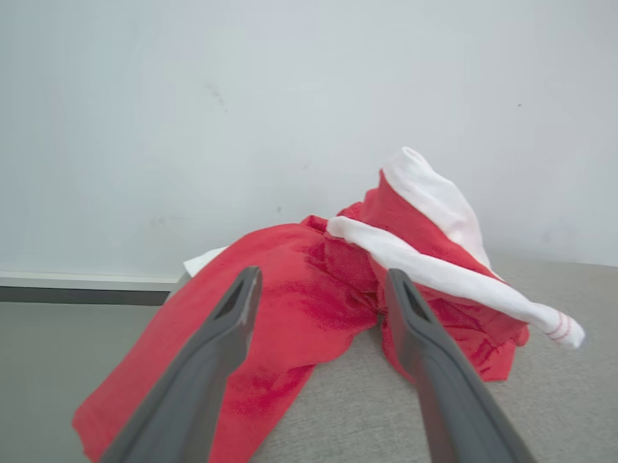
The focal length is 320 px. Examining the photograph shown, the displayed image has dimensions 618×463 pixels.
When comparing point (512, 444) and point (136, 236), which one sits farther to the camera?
point (136, 236)

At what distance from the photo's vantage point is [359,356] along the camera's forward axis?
0.728ft

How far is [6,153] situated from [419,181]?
22.77 inches

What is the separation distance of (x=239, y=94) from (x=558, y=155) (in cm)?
65.5

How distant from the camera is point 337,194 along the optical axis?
60.5 centimetres

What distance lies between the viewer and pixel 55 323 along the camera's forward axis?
1.870ft

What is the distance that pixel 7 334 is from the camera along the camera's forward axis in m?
0.530

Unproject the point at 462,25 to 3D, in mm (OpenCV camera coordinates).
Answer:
(234, -316, 484)

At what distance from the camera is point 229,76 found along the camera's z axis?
18.41 inches

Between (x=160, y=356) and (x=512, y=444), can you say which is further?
(x=160, y=356)

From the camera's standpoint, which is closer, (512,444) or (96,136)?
(512,444)

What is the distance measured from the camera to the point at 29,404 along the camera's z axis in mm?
447

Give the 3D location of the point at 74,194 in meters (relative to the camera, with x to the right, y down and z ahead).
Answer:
(-0.367, -0.057, 0.511)

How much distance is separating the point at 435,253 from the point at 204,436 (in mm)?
137

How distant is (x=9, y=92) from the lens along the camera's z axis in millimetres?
424

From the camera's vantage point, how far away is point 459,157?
1.996ft

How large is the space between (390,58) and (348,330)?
44.5 centimetres
